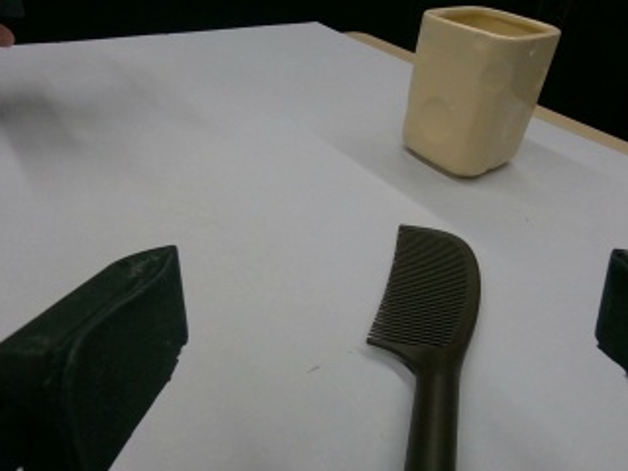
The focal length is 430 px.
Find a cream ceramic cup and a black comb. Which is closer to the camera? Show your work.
Cream ceramic cup: pixel (483, 48), depth ≈ 27.7 cm
Black comb: pixel (426, 318), depth ≈ 21.7 cm
Compare the depths: 21.7 < 27.7
Closer: black comb
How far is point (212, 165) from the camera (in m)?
0.325
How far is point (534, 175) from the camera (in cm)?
35.9
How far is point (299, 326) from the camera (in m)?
0.214
